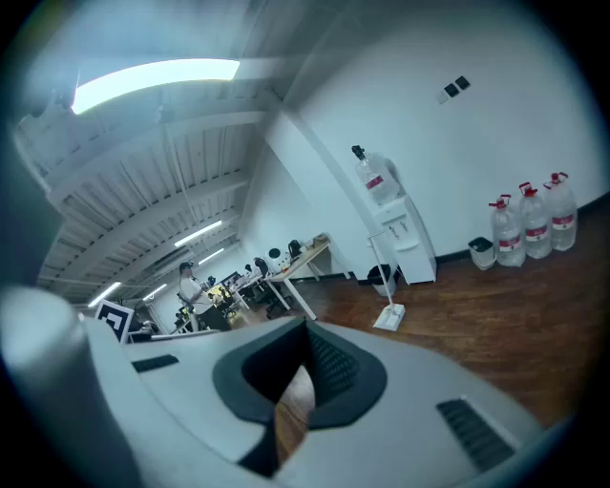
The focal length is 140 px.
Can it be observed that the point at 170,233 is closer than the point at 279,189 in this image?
No

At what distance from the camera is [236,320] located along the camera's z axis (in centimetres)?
376.5

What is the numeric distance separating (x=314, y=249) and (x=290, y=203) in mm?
940

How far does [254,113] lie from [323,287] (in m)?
2.929

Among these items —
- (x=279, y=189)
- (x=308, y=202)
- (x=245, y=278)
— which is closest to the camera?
(x=308, y=202)

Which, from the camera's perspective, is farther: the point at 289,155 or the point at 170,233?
the point at 170,233

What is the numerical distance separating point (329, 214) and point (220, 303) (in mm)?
5189

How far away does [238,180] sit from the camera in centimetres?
277.5

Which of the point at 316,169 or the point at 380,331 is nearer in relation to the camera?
the point at 380,331

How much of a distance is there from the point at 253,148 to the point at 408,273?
3.082 meters

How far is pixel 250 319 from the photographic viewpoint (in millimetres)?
3213

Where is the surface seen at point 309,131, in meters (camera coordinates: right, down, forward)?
(0.059, -1.355, 1.453)

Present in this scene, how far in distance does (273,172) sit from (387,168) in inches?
75.57

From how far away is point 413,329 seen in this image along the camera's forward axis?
85.8 cm

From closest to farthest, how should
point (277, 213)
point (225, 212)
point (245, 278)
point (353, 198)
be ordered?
point (353, 198) < point (277, 213) < point (225, 212) < point (245, 278)

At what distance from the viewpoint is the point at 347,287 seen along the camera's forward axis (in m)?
2.078

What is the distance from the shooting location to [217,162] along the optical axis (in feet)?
7.241

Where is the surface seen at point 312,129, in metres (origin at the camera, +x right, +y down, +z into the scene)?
(0.096, -1.404, 1.470)

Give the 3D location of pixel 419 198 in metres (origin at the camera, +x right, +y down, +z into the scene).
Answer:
(1.080, -0.425, 1.104)

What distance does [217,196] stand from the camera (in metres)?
3.195

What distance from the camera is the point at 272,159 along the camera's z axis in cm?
220.6

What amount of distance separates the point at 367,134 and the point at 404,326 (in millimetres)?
1768

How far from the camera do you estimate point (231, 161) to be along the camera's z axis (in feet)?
7.976
